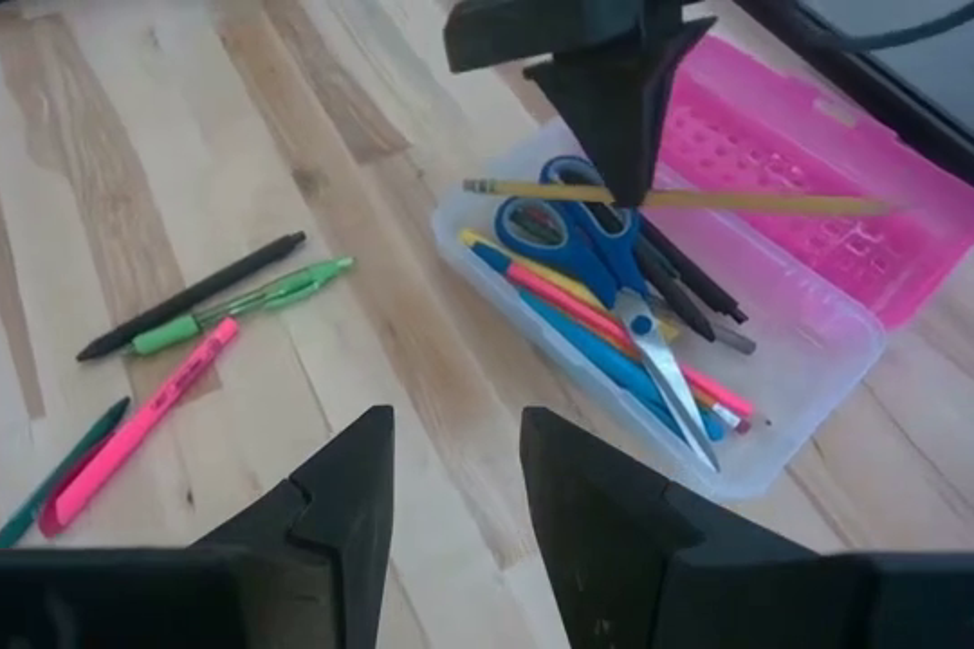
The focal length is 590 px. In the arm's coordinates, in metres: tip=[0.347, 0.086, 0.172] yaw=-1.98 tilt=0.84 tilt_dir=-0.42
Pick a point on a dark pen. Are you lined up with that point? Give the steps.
Dark pen: pixel (195, 291)
Going straight down, the gripper lands at: (421, 553)
Gap right in the image ~ -0.130 m
Gap up in the image ~ 0.141 m
Image right, in the arm's axes = (cos(yaw), sin(yaw)) = (cos(-1.98), sin(-1.98)) = (-0.398, -0.917)
Image up, in the arm's axes = (-sin(yaw), cos(yaw)) = (0.917, -0.398)
Move = gap right * image right + gap up * image up = -0.130 * (-0.398, -0.917) + 0.141 * (0.917, -0.398) = (0.181, 0.063) m
Target = tip + move = (0.347, 0.086) + (0.181, 0.063) = (0.528, 0.149) m
Length of the move = sqrt(0.181**2 + 0.063**2) = 0.192 m
Lined up (within 0.02 m)? 0.192 >= 0.02, so no
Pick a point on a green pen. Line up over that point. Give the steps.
Green pen: pixel (244, 300)
Going straight down, the gripper lands at: (421, 553)
Gap right in the image ~ -0.101 m
Gap up in the image ~ 0.136 m
Image right, in the arm's axes = (cos(yaw), sin(yaw)) = (cos(-1.98), sin(-1.98)) = (-0.398, -0.917)
Image up, in the arm's axes = (-sin(yaw), cos(yaw)) = (0.917, -0.398)
Move = gap right * image right + gap up * image up = -0.101 * (-0.398, -0.917) + 0.136 * (0.917, -0.398) = (0.165, 0.038) m
Target = tip + move = (0.347, 0.086) + (0.165, 0.038) = (0.512, 0.124) m
Length of the move = sqrt(0.165**2 + 0.038**2) = 0.169 m
Lined up before the move (within 0.02 m)? 0.169 >= 0.02, so no
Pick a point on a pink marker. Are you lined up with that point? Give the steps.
Pink marker: pixel (118, 451)
Going straight down, the gripper lands at: (421, 553)
Gap right in the image ~ -0.152 m
Gap up in the image ~ 0.045 m
Image right, in the arm's axes = (cos(yaw), sin(yaw)) = (cos(-1.98), sin(-1.98)) = (-0.398, -0.917)
Image up, in the arm's axes = (-sin(yaw), cos(yaw)) = (0.917, -0.398)
Move = gap right * image right + gap up * image up = -0.152 * (-0.398, -0.917) + 0.045 * (0.917, -0.398) = (0.102, 0.121) m
Target = tip + move = (0.347, 0.086) + (0.102, 0.121) = (0.449, 0.207) m
Length of the move = sqrt(0.102**2 + 0.121**2) = 0.158 m
Lined up (within 0.02 m)? 0.158 >= 0.02, so no
